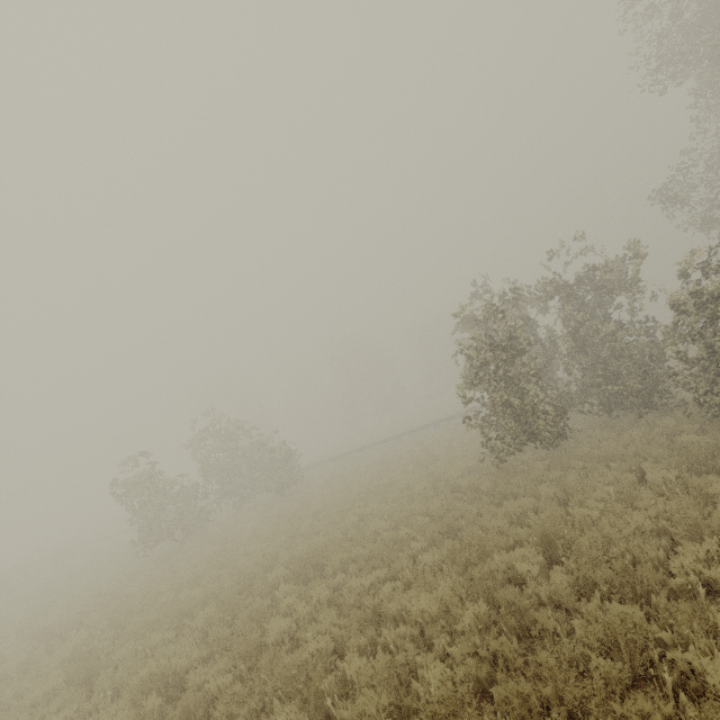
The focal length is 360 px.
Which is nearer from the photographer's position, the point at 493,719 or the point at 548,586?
the point at 493,719

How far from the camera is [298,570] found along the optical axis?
9930 mm

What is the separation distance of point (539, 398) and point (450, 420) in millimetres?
20501

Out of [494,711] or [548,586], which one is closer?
[494,711]

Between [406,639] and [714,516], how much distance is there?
5.48 m

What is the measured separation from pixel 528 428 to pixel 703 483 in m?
4.50

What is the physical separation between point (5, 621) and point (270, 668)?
771 inches

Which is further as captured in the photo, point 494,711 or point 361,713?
point 361,713

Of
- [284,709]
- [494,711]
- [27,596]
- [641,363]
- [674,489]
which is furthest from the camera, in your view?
[27,596]

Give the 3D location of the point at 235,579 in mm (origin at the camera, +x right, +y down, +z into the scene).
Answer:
(-3960, 7007, 11469)

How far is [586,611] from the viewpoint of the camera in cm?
506

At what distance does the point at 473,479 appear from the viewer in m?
12.3

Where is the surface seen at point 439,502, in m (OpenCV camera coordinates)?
(2.51, 4.51, 11.41)

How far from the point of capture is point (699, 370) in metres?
9.43

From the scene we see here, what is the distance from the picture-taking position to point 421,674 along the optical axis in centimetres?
529

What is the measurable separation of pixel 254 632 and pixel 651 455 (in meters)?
10.8

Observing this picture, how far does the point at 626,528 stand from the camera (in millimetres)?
6836

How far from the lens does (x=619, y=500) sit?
7.86 meters

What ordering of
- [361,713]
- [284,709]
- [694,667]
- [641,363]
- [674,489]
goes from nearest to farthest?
[694,667]
[361,713]
[284,709]
[674,489]
[641,363]

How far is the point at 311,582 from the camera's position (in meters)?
9.36

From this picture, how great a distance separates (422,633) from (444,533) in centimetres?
398

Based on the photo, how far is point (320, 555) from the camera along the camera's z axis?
10.4 meters

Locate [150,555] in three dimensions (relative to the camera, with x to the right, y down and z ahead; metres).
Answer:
(-11.47, 10.67, 19.67)
